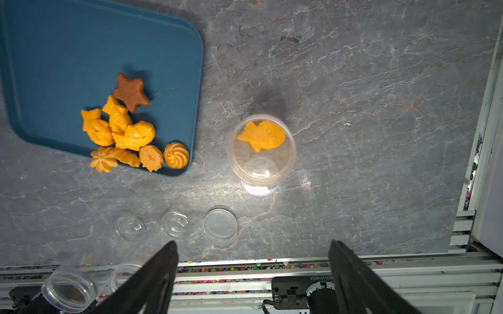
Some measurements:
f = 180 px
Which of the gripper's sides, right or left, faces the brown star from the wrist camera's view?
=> left
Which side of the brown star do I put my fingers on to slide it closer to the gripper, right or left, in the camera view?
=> left
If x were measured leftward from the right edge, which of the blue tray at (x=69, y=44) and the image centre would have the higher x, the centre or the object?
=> the object
